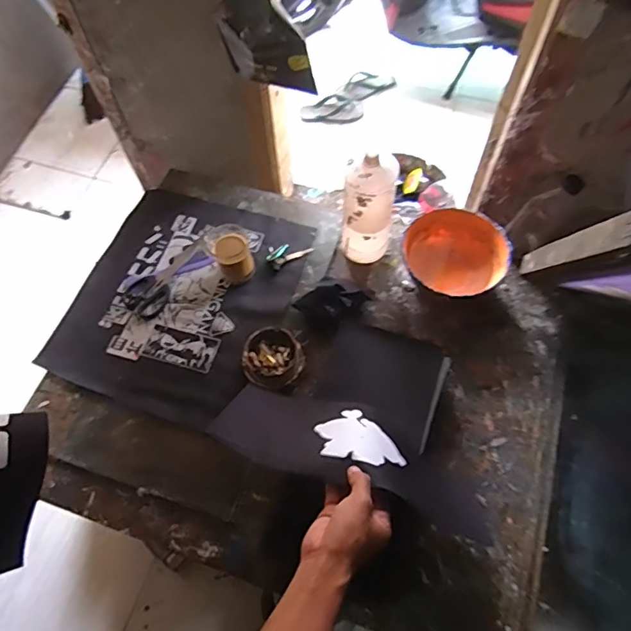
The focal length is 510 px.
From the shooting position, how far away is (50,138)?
1915 millimetres

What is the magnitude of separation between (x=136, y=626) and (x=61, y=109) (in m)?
1.799

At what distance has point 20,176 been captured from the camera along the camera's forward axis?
1850mm

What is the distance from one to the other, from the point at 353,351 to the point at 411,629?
0.392 meters

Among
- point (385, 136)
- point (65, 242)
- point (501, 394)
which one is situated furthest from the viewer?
point (385, 136)

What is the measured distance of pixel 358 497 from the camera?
52.8cm

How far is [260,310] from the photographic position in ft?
2.884

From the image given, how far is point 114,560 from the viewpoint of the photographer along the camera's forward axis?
126.5cm

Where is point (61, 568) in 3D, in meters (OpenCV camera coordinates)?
(-0.632, 0.629, 1.264)

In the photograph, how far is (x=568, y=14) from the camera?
1.966ft

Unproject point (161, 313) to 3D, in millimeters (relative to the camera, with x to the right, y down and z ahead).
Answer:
(-265, -4, 878)

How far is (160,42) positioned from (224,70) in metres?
0.111

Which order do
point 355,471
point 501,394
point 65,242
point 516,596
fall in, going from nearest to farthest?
point 355,471 < point 516,596 < point 501,394 < point 65,242

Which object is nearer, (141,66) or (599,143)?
(599,143)

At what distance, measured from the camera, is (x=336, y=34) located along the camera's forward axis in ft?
6.841

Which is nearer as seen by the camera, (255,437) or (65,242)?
(255,437)

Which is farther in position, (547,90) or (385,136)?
(385,136)

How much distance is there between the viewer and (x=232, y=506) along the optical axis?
73.4cm

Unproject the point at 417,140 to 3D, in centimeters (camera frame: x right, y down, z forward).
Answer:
(40.5, -69.5, 201.5)

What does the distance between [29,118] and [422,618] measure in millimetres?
2138

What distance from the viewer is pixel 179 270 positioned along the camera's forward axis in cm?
91.3

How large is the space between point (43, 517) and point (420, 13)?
206.2 centimetres

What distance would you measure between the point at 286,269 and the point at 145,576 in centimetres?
87.8
